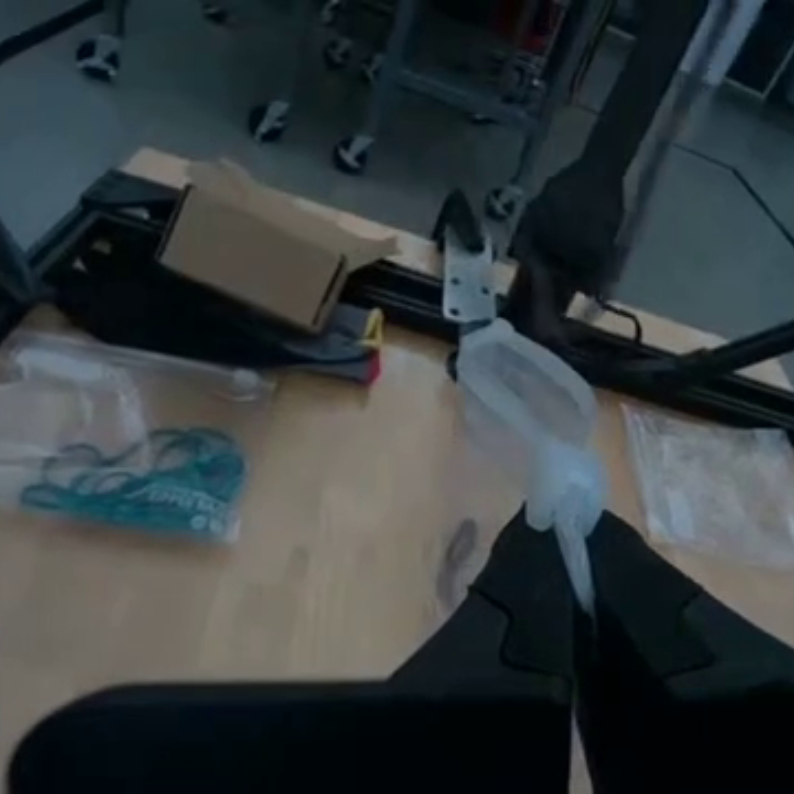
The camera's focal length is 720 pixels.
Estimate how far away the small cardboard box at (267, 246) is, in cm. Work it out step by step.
True size ≈ 10.7 cm
Endpoints: (179, 205), (343, 282)
Size in pixels = √((343 - 179)² + (282 - 205)²) = 181 px
Depth = focal length × true size / size in pixels = 720 × 10.7 / 181 = 42.6 cm
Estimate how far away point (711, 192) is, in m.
4.33
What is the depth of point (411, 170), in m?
2.79
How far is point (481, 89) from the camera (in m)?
2.72
